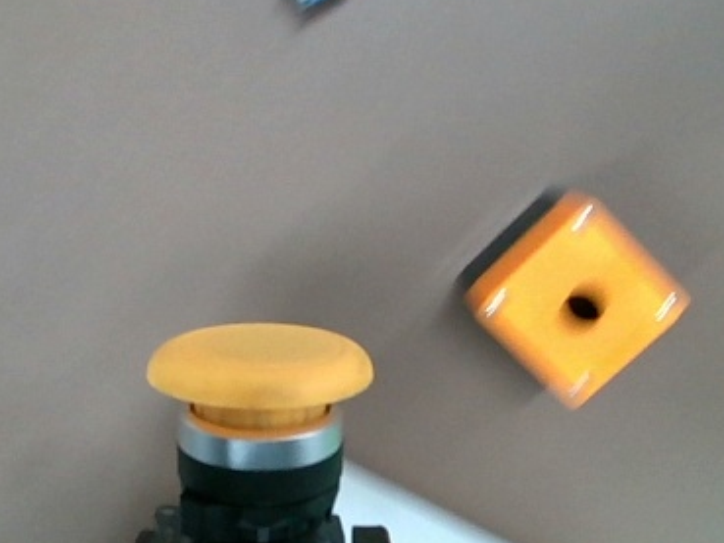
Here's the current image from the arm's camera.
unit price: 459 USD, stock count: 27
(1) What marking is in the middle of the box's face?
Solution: There is a dark round hole in the middle of it.
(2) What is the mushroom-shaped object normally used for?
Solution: It is pressed by hand to operate or stop a machine.
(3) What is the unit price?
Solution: 459 USD
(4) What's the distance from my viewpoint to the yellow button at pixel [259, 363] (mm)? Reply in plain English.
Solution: Looks like 129 millimetres.
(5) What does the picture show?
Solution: A yellow mushroom-shaped push button with a metal collar and black base sits near a yellow-orange box with a hole in its face, on a grey-brown surface.
